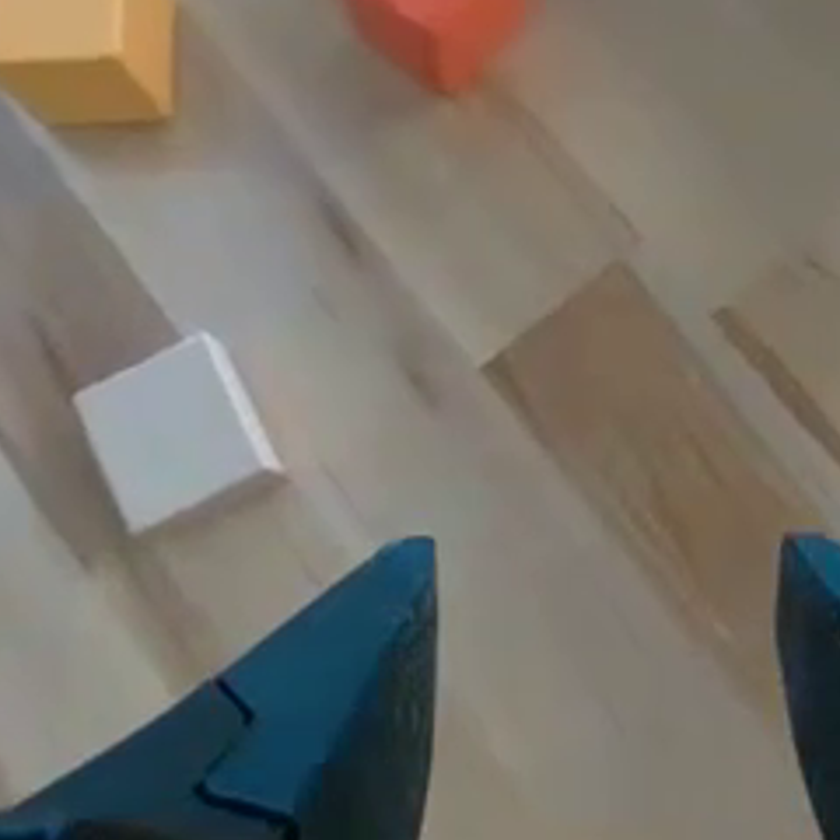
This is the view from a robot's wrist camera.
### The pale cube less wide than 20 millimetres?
No

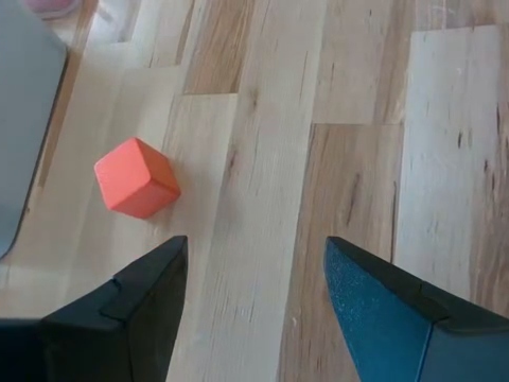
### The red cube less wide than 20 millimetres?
No

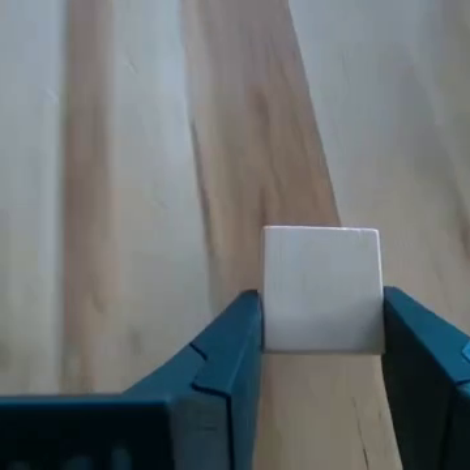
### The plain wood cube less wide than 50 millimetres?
Yes

